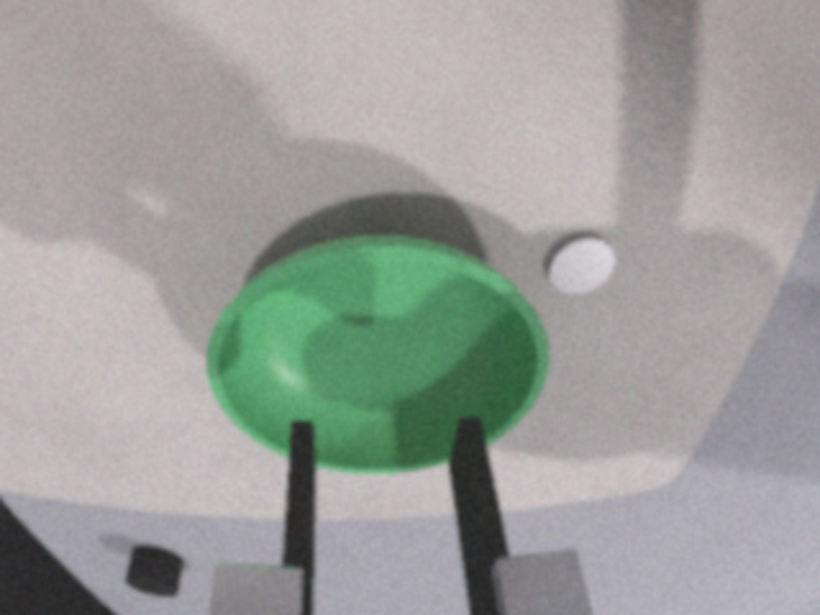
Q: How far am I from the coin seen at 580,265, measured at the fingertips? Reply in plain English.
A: Straight-line range from the fingertips to the coin seen at 580,265: 6.5 centimetres.
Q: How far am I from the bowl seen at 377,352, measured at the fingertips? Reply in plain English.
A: Straight-line range from the fingertips to the bowl seen at 377,352: 3.1 centimetres.
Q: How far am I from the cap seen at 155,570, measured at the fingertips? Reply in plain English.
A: Straight-line range from the fingertips to the cap seen at 155,570: 19.1 centimetres.
